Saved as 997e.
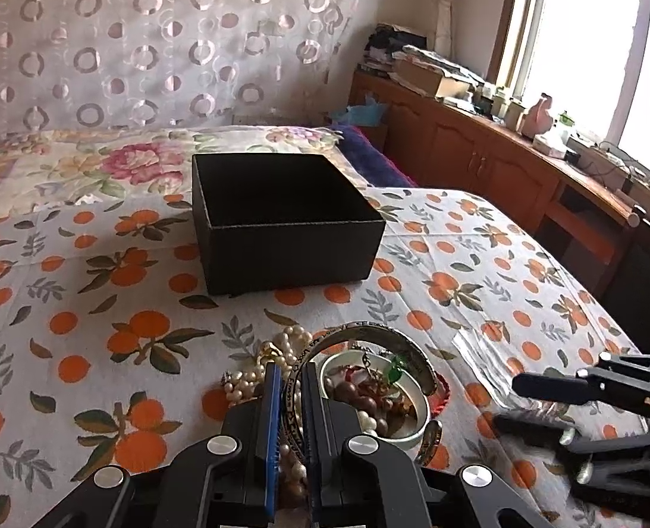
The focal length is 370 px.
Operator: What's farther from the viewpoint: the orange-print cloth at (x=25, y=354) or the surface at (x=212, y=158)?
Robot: The surface at (x=212, y=158) lies farther out.
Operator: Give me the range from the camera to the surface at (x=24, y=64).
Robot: Its depth is about 122 centimeters.
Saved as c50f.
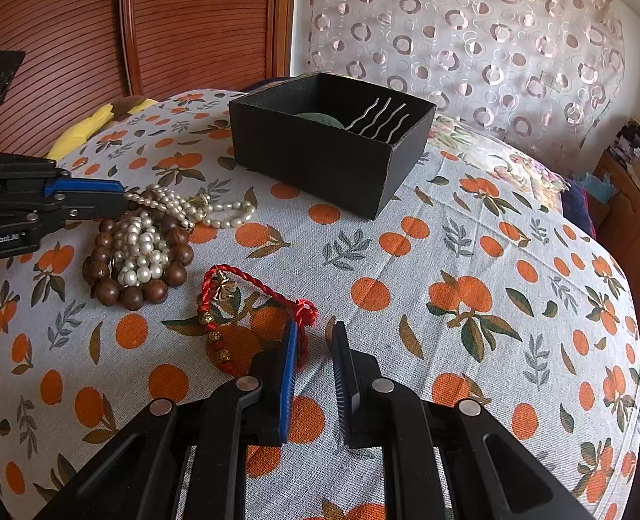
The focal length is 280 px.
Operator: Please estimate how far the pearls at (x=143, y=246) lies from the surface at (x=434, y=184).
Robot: Estimated: 22 centimeters.
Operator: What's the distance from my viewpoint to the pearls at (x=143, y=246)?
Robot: Somewhere near 13 centimeters.
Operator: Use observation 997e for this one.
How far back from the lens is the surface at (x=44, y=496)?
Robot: The depth is 11 centimeters.
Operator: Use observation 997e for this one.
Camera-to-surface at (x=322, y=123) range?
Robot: Its depth is about 224 centimeters.
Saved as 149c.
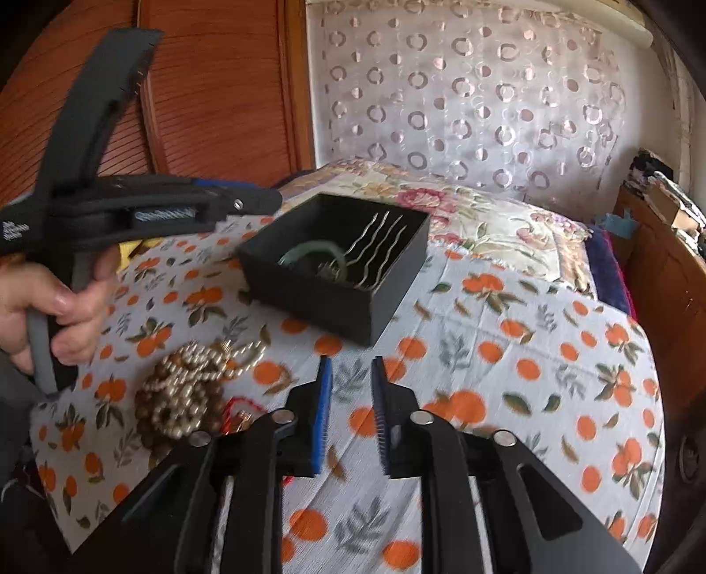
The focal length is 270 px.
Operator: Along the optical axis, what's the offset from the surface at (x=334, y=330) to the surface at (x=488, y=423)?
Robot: Around -6 centimeters, I think.
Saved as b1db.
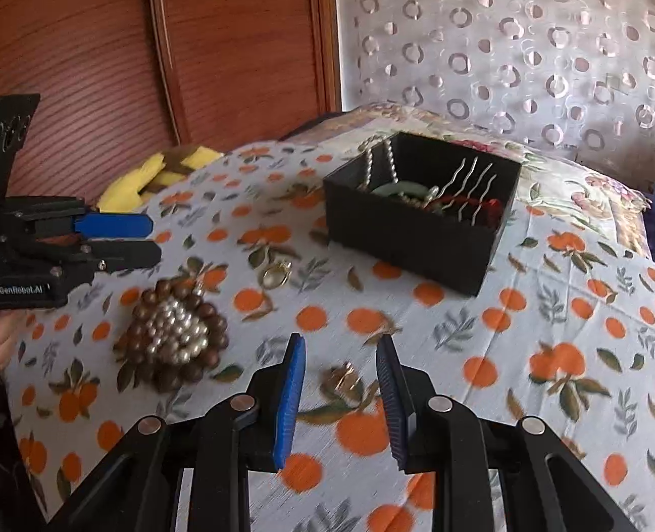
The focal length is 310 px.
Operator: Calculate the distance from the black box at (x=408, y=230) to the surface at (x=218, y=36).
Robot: The distance is about 97 centimeters.
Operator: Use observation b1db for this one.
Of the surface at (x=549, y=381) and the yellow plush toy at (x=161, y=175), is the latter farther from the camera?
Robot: yes
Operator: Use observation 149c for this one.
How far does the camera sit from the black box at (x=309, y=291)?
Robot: Maybe 19 centimeters.
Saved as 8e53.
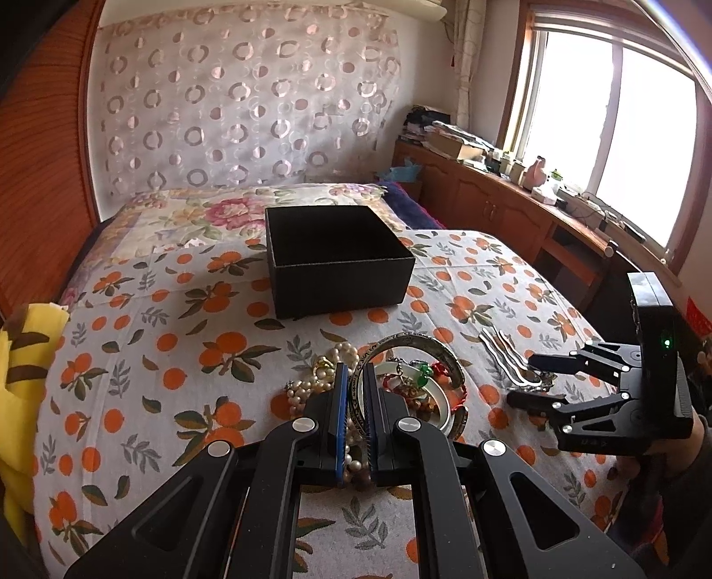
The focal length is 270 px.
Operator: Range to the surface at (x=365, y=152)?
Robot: The camera is 199 centimeters from the surface at (x=365, y=152).
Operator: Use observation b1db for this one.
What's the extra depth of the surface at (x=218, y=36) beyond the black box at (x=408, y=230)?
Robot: The surface at (x=218, y=36) sits 54 centimeters further back.
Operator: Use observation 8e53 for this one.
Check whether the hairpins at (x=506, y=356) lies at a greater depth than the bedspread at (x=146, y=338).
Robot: yes
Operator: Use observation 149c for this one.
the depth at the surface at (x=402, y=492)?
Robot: Maybe 12 centimeters.
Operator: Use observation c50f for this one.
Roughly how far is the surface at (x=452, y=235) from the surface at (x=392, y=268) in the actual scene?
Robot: Close to 6 centimeters.
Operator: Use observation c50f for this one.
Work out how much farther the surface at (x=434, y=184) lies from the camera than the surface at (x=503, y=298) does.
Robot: Around 7 centimeters, I think.
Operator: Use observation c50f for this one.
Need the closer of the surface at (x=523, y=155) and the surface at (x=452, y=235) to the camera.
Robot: The surface at (x=452, y=235) is closer to the camera.
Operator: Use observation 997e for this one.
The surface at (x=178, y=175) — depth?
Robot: I'd say 96 centimeters.
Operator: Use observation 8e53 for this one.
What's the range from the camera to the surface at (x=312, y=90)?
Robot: It's about 152 centimeters away.
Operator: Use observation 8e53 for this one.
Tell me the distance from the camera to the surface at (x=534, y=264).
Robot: I'd say 120 centimeters.
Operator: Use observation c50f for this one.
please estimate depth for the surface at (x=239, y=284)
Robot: Roughly 15 centimeters.
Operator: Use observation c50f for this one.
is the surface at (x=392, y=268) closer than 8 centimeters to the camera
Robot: no
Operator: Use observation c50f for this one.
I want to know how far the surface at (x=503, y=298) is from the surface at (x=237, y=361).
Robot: ~16 centimeters
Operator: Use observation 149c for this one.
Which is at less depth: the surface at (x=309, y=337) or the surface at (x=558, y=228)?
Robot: Pretty sure it's the surface at (x=309, y=337).
